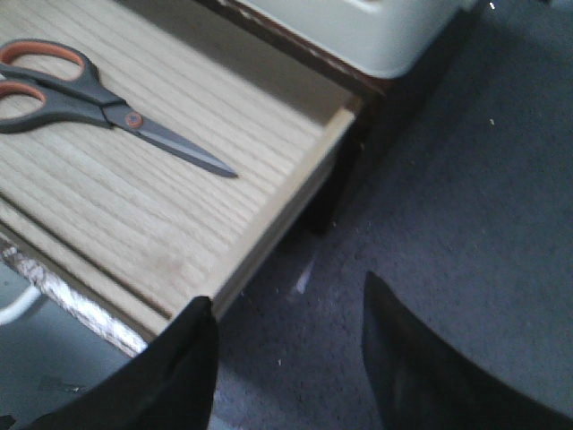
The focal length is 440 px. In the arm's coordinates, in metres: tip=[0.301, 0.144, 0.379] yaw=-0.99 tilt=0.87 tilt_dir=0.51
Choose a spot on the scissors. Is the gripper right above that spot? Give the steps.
Scissors: at (81, 98)
Where the gripper would land: (271, 408)
Gap right in the picture ≈ -0.128 m
Gap up in the picture ≈ 0.174 m
Picture right, in the arm's axes = (cos(yaw), sin(yaw)) = (cos(-0.99), sin(-0.99)) = (0.549, -0.836)
Picture up, in the arm's axes = (-sin(yaw), cos(yaw)) = (0.836, 0.549)
Move = gap right * picture right + gap up * picture up = -0.128 * (0.549, -0.836) + 0.174 * (0.836, 0.549) = (0.075, 0.203) m
Target = tip + move = (0.301, 0.144) + (0.075, 0.203) = (0.376, 0.347) m
Distance to move = sqrt(0.075^2 + 0.203^2) = 0.216 m
Lined up (within 0.02 m)? 0.216 >= 0.02, so no
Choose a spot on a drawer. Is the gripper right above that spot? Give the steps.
Drawer: at (146, 232)
Where the gripper would land: (271, 408)
Gap right in the picture ≈ -0.077 m
Gap up in the picture ≈ 0.084 m
Picture right, in the arm's axes = (cos(yaw), sin(yaw)) = (cos(-0.99), sin(-0.99)) = (0.549, -0.836)
Picture up, in the arm's axes = (-sin(yaw), cos(yaw)) = (0.836, 0.549)
Move = gap right * picture right + gap up * picture up = -0.077 * (0.549, -0.836) + 0.084 * (0.836, 0.549) = (0.028, 0.110) m
Target = tip + move = (0.301, 0.144) + (0.028, 0.110) = (0.329, 0.254) m
Distance to move = sqrt(0.028^2 + 0.110^2) = 0.114 m
Lined up (within 0.02 m)? 0.114 >= 0.02, so no
